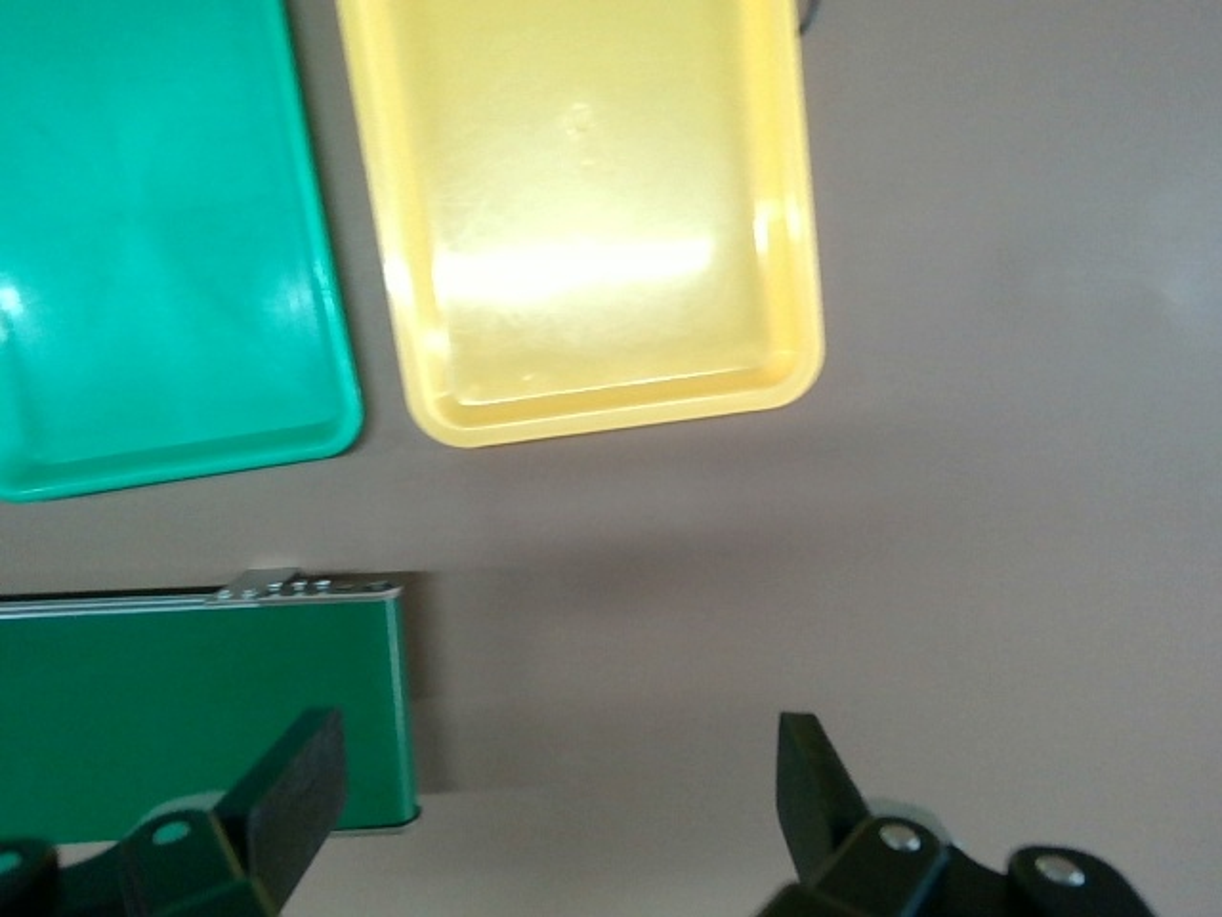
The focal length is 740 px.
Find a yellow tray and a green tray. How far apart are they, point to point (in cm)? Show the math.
Yellow tray: pixel (587, 167), depth ≈ 46.9 cm
Green tray: pixel (176, 339), depth ≈ 47.9 cm
Gap in the image plane ≈ 28.9 cm
Depth gap = 47.9 − 46.9 = 1.0 cm
Distance = √(gap in the image plane² + depth gap²) = √(28.9² + 1.0²) = 28.9 cm
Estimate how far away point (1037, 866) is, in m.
0.096
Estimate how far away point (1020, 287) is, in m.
0.491
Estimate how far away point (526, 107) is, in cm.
46.2
